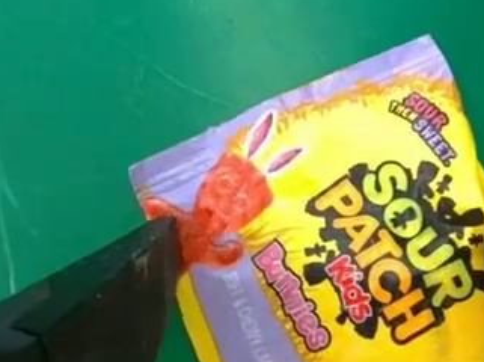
<question>If I want the fingers aimed exactly at the yellow candy packet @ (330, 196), how do I shift them without going forward, in centimetres?</question>
<answer>Translate 0.0 centimetres right and 1.1 centimetres up.</answer>
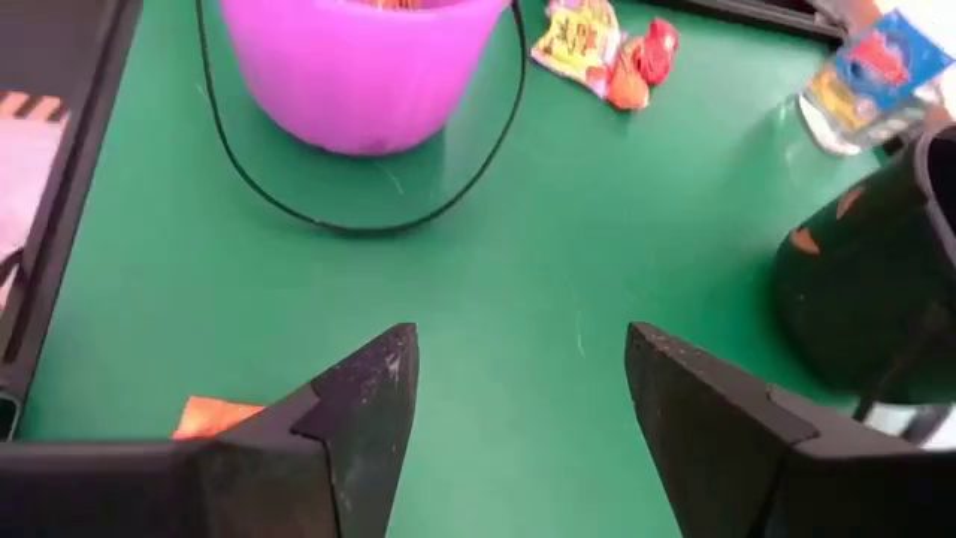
<question>If I want the fingers aimed exactly at the purple bucket @ (356, 69), how do I shift them without going forward, in centimetres?</question>
<answer>Translate 7.0 centimetres left and 6.3 centimetres up.</answer>
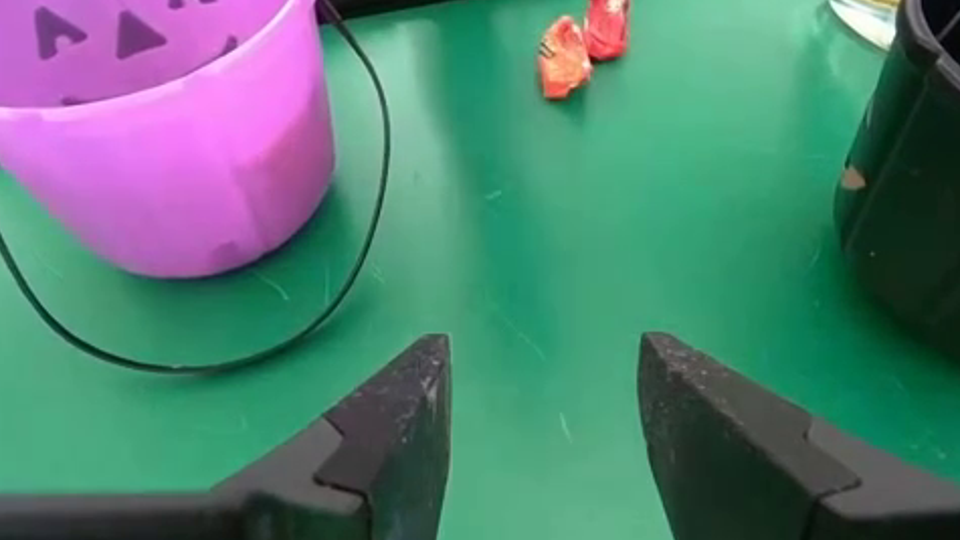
<question>If I want the fingers aimed exactly at the purple bucket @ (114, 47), how do I shift them without going forward, in centimetres?</question>
<answer>Translate 22.5 centimetres left and 3.5 centimetres up.</answer>
